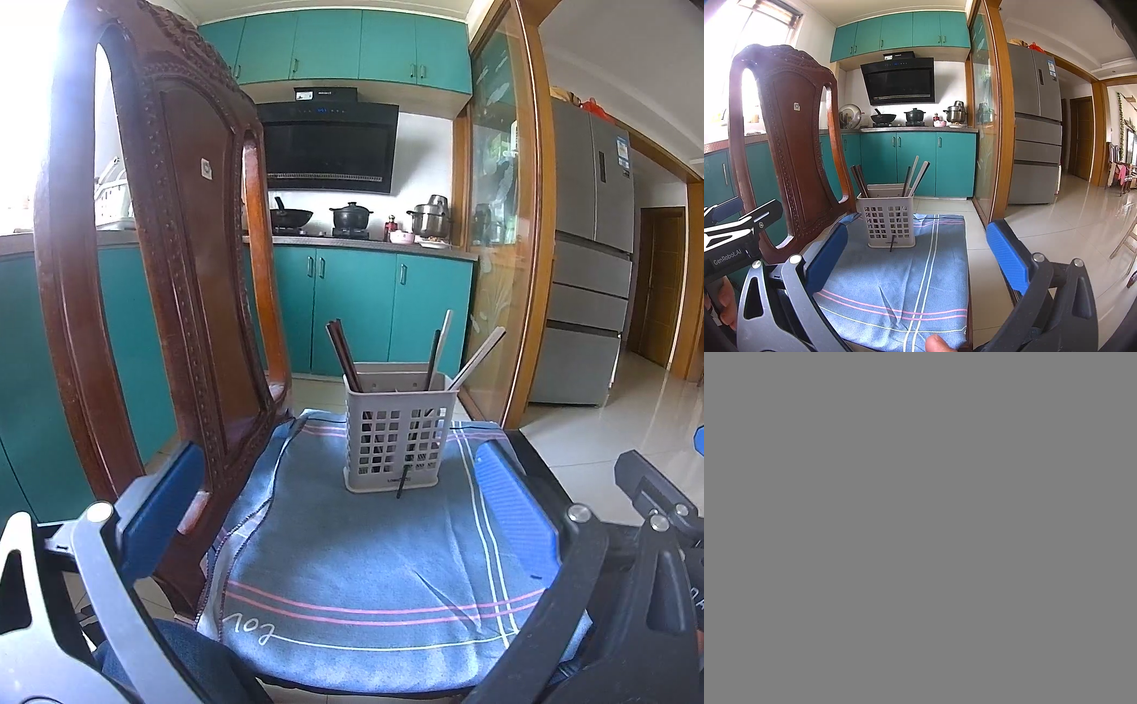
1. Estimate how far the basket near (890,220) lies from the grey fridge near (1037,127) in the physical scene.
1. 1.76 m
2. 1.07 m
1.
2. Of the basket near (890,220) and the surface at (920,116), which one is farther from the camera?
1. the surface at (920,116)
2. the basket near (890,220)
1.
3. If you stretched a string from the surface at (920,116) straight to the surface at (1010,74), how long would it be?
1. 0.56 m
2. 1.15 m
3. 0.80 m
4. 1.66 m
2.
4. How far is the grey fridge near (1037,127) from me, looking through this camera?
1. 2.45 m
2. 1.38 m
2.
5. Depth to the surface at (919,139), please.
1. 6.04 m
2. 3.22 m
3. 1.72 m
3.
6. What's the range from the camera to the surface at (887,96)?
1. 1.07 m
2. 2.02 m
2.
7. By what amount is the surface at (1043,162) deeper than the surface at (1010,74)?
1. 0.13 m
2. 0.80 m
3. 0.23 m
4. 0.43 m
4.
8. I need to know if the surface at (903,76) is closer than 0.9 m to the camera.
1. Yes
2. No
2.
